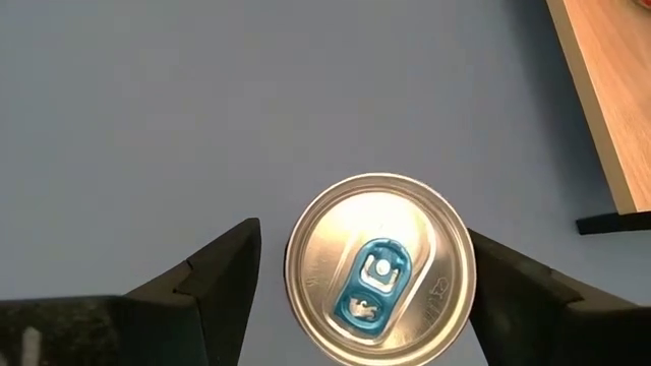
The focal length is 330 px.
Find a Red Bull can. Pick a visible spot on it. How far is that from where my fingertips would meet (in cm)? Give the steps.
Where the fingertips would meet: pixel (359, 240), depth ≈ 10.9 cm
Red Bull can: pixel (380, 276), depth ≈ 8.5 cm
Forward = object depth - fingertip depth = 8.5 - 10.9 = -2.4 cm
Right of the fingertips ≈ 0.3 cm
Down from the fingertips ≈ 0.5 cm
Distance = √(forward² + right² + down²) = √((-2.4)² + 0.3² + 0.5²) = 2.5 cm
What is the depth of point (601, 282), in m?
0.224
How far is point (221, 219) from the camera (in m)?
0.212
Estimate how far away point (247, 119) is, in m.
0.230
